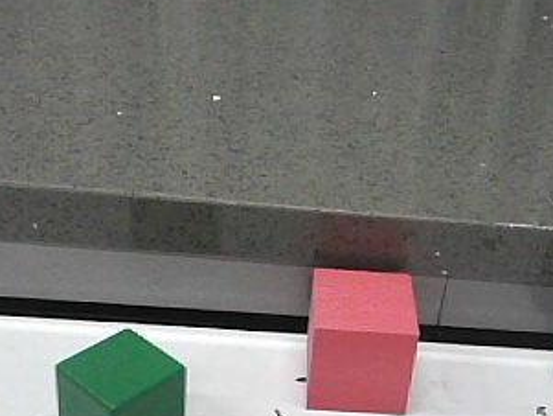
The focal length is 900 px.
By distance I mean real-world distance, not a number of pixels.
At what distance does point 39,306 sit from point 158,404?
156 millimetres

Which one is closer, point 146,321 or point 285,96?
point 146,321

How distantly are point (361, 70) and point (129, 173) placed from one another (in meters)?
0.259

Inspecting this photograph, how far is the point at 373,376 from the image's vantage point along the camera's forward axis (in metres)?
0.509

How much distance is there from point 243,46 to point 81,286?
27.9cm

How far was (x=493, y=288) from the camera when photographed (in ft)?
1.854

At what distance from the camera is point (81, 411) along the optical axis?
0.468 meters

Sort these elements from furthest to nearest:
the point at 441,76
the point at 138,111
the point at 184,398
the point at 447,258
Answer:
the point at 441,76, the point at 138,111, the point at 447,258, the point at 184,398

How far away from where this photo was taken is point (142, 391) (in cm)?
46.0

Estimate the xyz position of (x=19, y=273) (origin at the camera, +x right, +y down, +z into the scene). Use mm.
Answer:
(-160, 41, 578)

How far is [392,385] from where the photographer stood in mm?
513

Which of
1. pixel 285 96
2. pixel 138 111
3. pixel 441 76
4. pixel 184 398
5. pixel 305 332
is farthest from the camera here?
pixel 441 76

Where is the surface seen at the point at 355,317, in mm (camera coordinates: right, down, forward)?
(44, 62, 504)

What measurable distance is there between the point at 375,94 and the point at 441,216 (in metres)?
0.188

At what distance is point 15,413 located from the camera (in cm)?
51.1

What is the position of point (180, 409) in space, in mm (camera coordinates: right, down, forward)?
(-51, 108, 487)

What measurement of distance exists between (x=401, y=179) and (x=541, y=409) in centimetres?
16.7

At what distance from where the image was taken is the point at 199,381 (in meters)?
0.540

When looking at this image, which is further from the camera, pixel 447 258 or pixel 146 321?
pixel 146 321

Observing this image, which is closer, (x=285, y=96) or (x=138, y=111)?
(x=138, y=111)

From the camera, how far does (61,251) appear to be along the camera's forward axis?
0.567 m

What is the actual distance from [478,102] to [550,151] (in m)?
0.091

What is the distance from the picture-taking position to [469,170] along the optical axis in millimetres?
595
